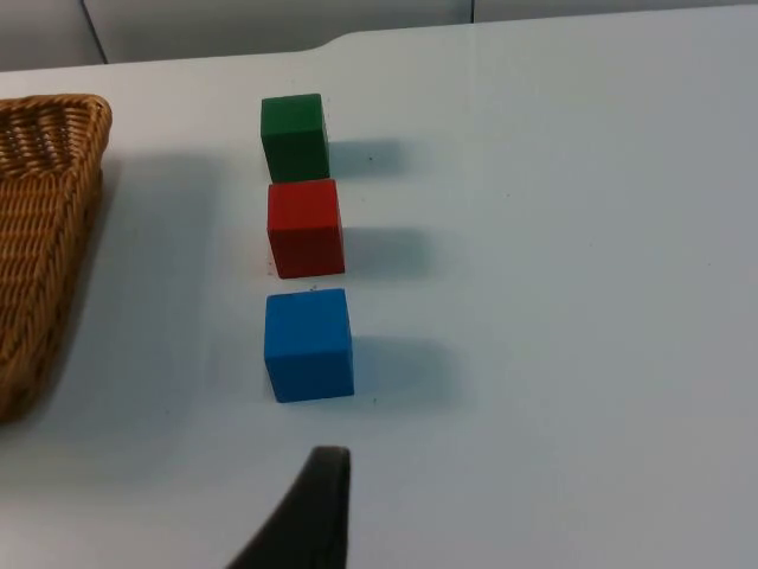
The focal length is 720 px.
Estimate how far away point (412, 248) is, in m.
0.53
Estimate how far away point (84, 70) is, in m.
0.68
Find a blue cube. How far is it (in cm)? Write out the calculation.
Location: (308, 345)
Endpoints: (302, 293), (313, 399)
Size in pixels = √((313 - 302)² + (399 - 293)²) = 107 px
Real size ≈ 6.6 cm
Distance from the camera = focal length · real size / size in pixels = 720 · 6.6 / 107 = 44.4 cm
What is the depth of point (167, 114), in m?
0.63
